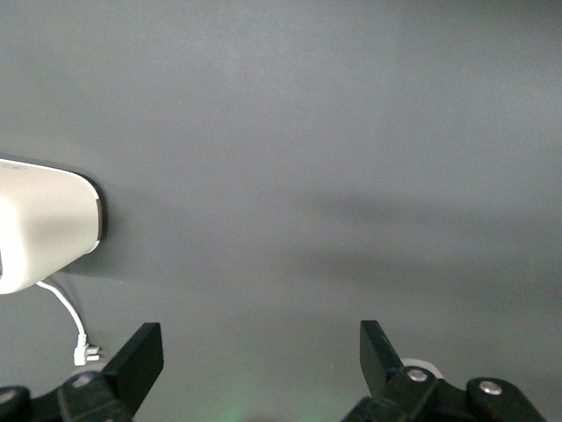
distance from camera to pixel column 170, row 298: 58 centimetres
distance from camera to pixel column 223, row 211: 53 centimetres
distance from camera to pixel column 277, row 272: 55 centimetres
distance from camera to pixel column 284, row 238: 53 centimetres
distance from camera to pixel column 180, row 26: 45 centimetres
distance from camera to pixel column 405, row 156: 48 centimetres
